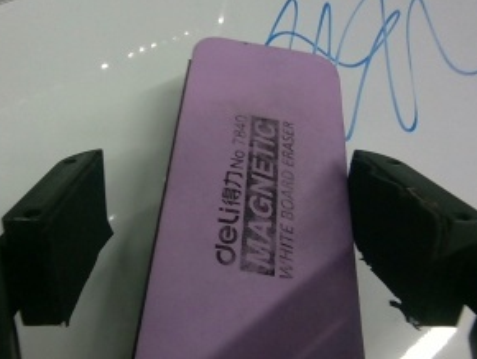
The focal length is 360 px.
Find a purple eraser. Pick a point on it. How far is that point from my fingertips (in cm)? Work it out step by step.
Where the fingertips would meet: at (222, 185), depth ≈ 11.4 cm
Purple eraser: at (252, 290), depth ≈ 7.8 cm
Ahead = object depth − fingertip depth = 7.8 − 11.4 = -3.6 cm
Right of the fingertips ≈ 0.3 cm
Down from the fingertips ≈ 2.1 cm
Straight-line distance = √(ahead² + right² + down²) = √((-3.6)² + 0.3² + 2.1²) = 4.2 cm
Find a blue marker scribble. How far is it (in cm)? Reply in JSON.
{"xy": [290, 9], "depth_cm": 17.8}
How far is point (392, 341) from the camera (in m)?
0.108
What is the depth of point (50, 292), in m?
0.068
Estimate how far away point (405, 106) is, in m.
0.154
